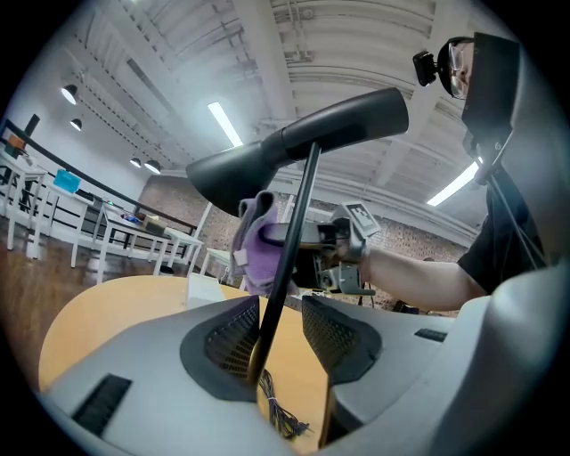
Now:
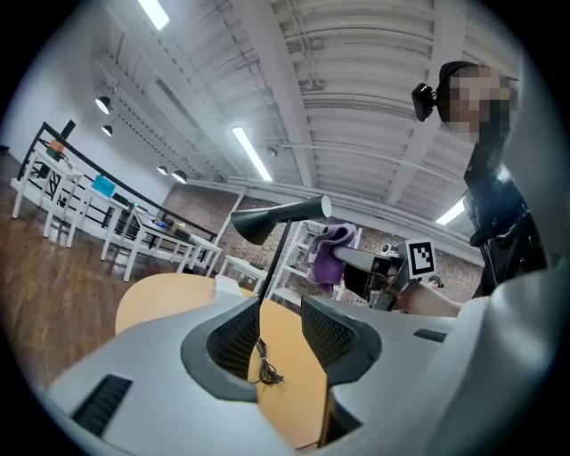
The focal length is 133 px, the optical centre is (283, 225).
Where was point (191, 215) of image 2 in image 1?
[168, 209]
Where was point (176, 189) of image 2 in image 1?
[152, 182]
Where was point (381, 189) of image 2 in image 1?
[369, 170]
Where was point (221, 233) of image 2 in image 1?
[201, 225]
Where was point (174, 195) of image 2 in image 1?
[149, 189]
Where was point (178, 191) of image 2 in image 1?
[154, 184]
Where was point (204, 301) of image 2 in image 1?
[174, 313]
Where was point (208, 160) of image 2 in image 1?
[184, 147]
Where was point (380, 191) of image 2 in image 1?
[368, 173]
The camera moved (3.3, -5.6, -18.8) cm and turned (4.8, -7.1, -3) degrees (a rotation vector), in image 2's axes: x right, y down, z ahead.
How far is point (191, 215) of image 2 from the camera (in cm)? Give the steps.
Match in image 1: (168, 209)
Lens distortion: too large to triangulate
Depth by eye ≈ 425.4 cm
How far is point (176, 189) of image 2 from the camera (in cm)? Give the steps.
Match in image 1: (152, 182)
Lens distortion: too large to triangulate
Depth by eye ≈ 504.2 cm
